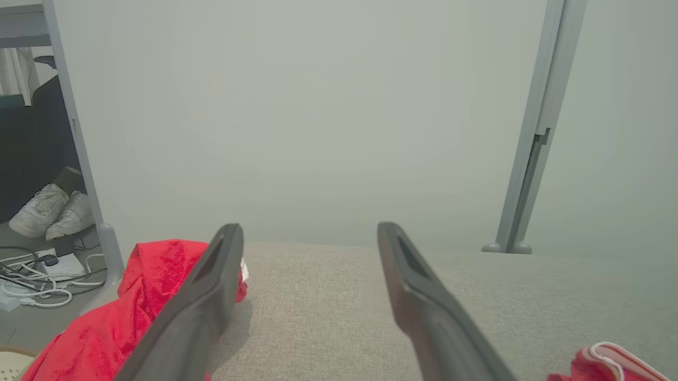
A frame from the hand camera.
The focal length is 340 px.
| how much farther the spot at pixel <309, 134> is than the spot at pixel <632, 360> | 48.8 cm |
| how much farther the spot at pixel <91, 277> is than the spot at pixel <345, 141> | 28.5 cm |
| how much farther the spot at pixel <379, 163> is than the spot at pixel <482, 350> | 67.5 cm |
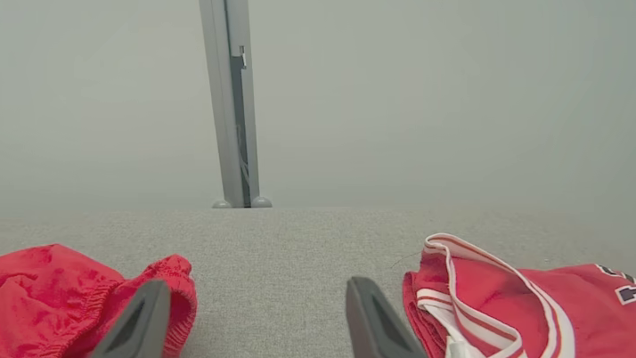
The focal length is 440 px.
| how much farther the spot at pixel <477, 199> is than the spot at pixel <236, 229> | 37.9 cm |
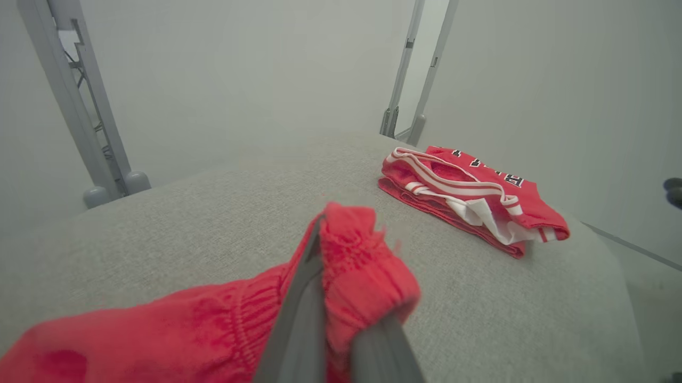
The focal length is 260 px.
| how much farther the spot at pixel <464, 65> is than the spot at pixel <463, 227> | 53.4 cm |
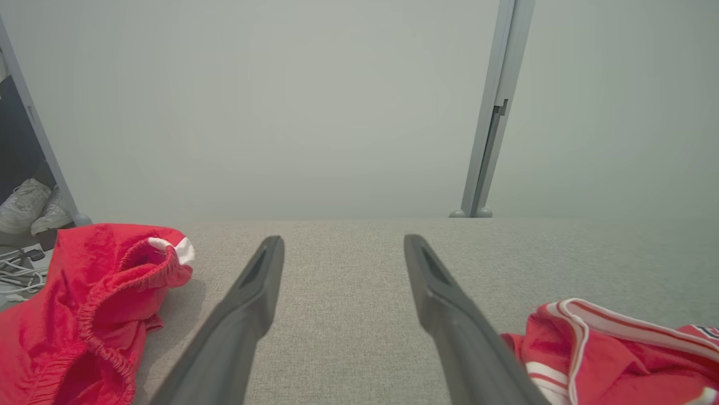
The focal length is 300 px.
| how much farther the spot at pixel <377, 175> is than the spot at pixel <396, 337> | 47.1 cm |
